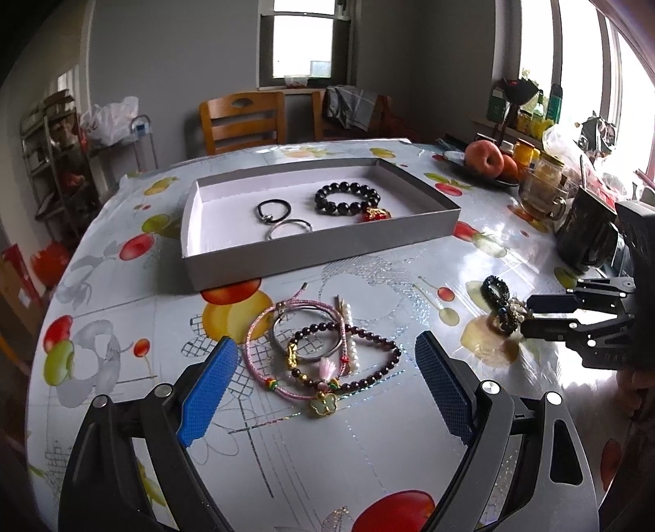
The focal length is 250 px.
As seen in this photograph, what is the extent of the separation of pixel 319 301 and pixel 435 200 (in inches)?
8.48

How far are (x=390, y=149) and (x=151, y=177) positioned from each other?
0.577 m

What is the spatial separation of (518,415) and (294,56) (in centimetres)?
155.1

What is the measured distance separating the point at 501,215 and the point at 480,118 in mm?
850

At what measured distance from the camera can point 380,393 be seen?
0.455 feet

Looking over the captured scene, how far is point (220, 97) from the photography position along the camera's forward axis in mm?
935

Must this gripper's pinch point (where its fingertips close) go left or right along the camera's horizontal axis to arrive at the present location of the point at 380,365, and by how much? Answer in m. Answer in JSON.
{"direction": "right", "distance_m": 0.034}

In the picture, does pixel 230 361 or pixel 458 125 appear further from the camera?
pixel 458 125

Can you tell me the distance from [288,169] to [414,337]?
0.937 feet

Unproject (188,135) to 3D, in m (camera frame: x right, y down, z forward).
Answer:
(-0.685, -0.667, 0.977)

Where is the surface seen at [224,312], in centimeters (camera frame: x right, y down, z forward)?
(-7.9, 3.2, 18.2)

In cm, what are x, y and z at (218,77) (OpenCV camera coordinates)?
(-52.4, -93.2, 86.2)

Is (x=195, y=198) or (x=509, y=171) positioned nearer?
(x=195, y=198)

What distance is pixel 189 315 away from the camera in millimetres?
176

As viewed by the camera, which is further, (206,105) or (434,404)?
(206,105)

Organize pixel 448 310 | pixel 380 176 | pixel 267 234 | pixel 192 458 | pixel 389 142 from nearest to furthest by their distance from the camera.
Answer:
pixel 192 458 < pixel 448 310 < pixel 267 234 < pixel 380 176 < pixel 389 142

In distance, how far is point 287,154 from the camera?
0.501 meters

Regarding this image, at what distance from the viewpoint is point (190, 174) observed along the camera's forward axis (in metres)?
0.416

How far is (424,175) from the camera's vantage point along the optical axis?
44.1 cm

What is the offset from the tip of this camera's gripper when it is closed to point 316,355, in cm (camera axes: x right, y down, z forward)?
(-0.7, 2.1, 2.8)

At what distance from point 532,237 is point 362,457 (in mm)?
389

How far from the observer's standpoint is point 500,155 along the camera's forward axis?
401mm

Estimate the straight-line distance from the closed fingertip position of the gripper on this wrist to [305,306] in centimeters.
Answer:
6.0

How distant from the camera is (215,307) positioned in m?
0.185

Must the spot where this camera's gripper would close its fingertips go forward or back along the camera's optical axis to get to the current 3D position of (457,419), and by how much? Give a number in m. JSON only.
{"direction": "back", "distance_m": 0.065}

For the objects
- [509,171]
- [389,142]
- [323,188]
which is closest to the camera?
[323,188]

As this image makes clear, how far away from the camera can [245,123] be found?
1002 millimetres
